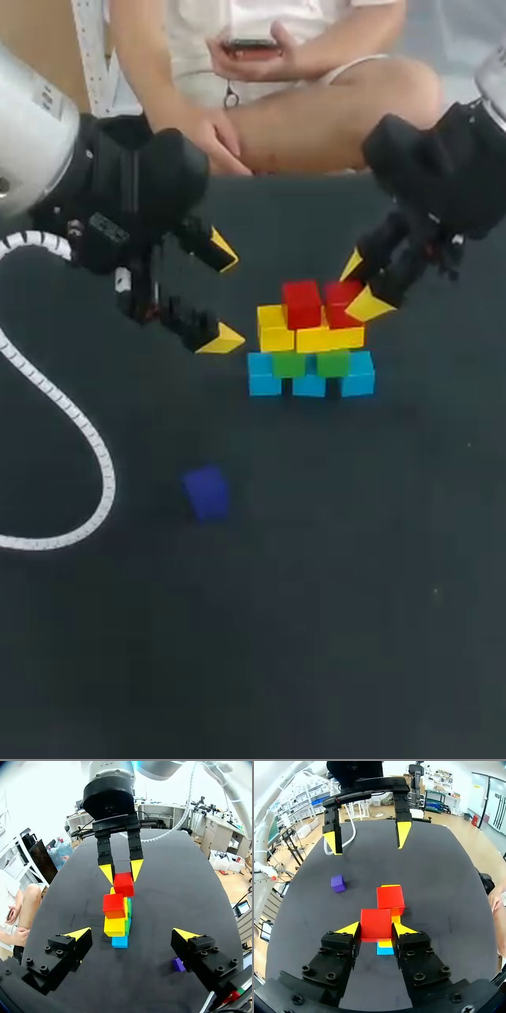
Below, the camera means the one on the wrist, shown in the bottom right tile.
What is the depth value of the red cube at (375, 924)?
About 0.097 m
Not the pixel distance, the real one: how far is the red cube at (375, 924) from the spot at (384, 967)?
About 0.143 m
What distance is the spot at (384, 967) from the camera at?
About 0.172 m
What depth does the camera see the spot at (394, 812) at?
About 2.612 m
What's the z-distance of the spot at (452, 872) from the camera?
About 0.296 m
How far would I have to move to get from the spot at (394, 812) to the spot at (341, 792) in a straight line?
About 3.198 m
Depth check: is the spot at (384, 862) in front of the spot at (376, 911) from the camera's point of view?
Nope
